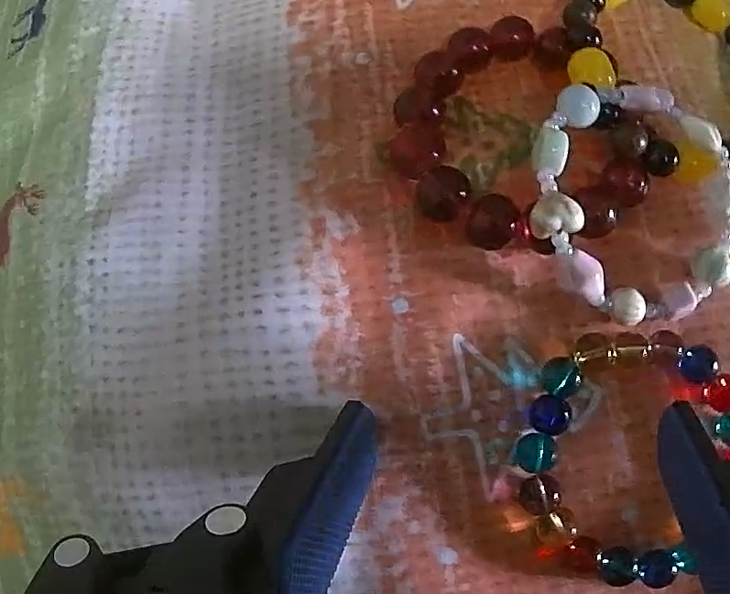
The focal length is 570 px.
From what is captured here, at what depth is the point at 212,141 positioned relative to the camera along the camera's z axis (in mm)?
147

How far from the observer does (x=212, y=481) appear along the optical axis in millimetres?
124

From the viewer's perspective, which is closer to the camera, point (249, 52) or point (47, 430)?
point (47, 430)

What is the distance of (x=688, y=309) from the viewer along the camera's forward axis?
122mm

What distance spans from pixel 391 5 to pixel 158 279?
10.2 cm

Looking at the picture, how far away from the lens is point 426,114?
14.0 cm

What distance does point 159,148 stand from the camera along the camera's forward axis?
14.8 centimetres

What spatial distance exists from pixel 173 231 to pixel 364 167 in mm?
53

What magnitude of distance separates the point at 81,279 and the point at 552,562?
0.138 metres

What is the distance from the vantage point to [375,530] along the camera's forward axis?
0.120 meters

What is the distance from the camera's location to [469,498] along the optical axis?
120 mm

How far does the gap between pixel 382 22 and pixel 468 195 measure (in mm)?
64

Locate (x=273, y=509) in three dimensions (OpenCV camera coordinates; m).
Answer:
(-0.016, 0.034, 0.088)

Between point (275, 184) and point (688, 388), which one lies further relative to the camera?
point (275, 184)

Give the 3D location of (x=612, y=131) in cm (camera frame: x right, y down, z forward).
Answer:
(6.0, -4.1, 12.5)

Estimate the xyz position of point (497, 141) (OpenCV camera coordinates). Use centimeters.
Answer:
(3.4, -4.1, 14.1)

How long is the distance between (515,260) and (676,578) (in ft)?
0.292

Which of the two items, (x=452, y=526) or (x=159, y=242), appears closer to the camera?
(x=452, y=526)

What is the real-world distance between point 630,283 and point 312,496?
0.091 meters

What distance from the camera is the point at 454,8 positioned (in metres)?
0.152

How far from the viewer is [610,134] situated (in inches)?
4.94
